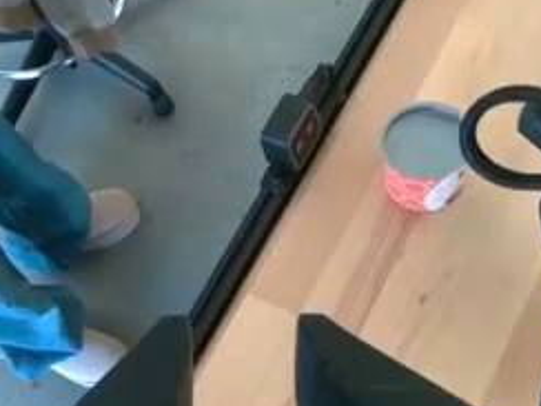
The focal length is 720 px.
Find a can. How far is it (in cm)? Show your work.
Pixel: (424, 160)
Edge pixels: (424, 103), (424, 211)
Size in pixels = 211 - 103 = 108 px
Real size ≈ 8.1 cm
Distance = focal length · real size / size in pixels = 720 · 8.1 / 108 = 54.0 cm
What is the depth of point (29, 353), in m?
1.307
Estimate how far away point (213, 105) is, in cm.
161.3
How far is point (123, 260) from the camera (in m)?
1.520
